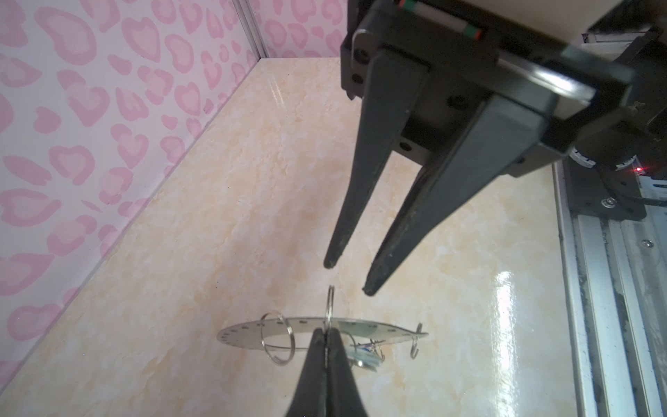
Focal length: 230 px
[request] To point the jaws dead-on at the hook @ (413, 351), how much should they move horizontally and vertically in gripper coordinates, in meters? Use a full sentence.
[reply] It's 0.103 m to the right and 0.176 m down in the gripper's frame.
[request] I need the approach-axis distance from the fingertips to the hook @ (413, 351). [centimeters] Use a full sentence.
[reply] The forward distance from the fingertips along the gripper's pointing direction to the hook @ (413, 351) is 11.1 cm.
